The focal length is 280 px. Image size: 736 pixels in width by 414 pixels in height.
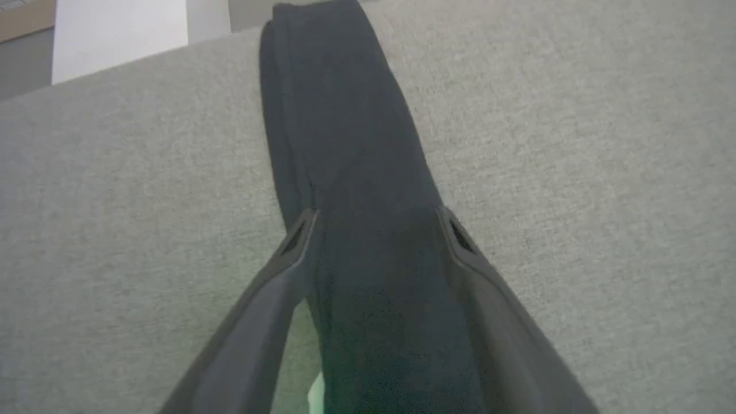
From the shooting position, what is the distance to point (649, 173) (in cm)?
12.4

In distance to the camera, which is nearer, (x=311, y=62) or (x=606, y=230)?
(x=606, y=230)

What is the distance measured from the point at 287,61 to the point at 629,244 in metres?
0.190

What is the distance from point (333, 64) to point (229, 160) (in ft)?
0.249

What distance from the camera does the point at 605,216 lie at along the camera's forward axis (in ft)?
0.406

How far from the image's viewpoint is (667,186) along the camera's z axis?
12.3 cm

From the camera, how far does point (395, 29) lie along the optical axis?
0.147 metres

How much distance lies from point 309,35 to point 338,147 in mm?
69

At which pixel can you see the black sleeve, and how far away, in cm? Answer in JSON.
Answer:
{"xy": [338, 115], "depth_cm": 15.0}

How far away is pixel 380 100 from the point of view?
0.149 meters

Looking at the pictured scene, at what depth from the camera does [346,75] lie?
0.154 m

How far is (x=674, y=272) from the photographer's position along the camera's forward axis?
4.64 inches

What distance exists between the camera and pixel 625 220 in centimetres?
12.3

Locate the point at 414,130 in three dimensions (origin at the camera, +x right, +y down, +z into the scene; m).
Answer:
(0.023, -0.032, 0.134)

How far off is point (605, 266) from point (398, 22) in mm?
152

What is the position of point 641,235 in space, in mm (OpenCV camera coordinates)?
(122, 17, 122)
